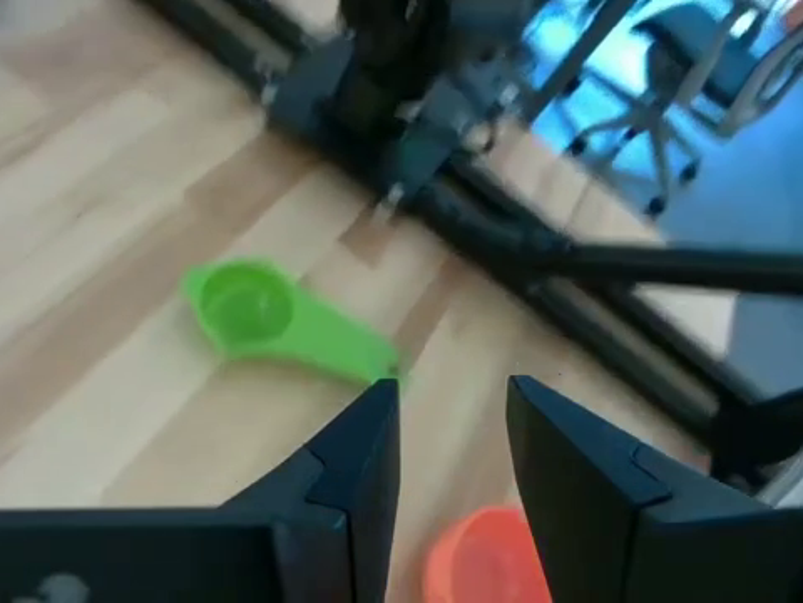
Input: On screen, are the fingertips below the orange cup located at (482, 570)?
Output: no
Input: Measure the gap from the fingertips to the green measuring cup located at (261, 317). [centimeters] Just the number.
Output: 20.5
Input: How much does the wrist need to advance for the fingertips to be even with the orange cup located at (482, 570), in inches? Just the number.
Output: 4.2
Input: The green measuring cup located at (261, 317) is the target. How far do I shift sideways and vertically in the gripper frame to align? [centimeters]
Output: left by 8.8; down by 5.1
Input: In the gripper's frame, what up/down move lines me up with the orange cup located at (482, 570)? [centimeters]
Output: down by 15.5
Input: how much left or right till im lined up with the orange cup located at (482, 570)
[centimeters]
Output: right by 2.8
